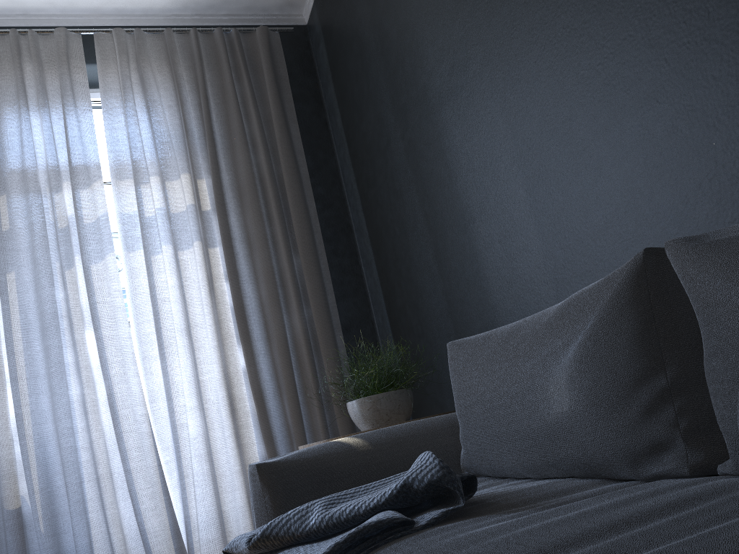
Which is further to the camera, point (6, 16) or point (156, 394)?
point (6, 16)

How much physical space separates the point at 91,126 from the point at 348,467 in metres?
2.20

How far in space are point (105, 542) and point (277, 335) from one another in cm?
108

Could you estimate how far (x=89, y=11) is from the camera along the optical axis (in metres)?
3.31

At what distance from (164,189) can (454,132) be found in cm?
146

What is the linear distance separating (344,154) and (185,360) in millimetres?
1373

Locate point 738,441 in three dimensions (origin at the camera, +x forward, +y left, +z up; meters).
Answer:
(0.86, -0.49, -0.21)

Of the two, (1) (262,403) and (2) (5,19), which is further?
(2) (5,19)

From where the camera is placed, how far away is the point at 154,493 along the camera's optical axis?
8.54 feet

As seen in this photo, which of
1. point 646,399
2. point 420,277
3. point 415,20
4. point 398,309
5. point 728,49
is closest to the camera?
point 646,399

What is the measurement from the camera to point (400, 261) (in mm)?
2896

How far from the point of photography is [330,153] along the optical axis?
3540mm

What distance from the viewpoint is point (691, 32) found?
4.23ft

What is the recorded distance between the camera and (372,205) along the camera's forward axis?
314cm

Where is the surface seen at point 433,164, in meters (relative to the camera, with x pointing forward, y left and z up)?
(2.45, -0.25, 0.47)

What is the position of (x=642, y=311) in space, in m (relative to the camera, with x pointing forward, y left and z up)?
(1.09, -0.47, -0.04)

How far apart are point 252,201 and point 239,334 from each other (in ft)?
2.15

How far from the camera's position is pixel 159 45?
324 centimetres

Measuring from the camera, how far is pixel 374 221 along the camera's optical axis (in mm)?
3138

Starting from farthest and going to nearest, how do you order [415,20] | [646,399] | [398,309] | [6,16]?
[6,16]
[398,309]
[415,20]
[646,399]

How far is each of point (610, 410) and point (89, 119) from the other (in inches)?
110

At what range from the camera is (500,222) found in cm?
206

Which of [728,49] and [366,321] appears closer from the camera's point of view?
[728,49]
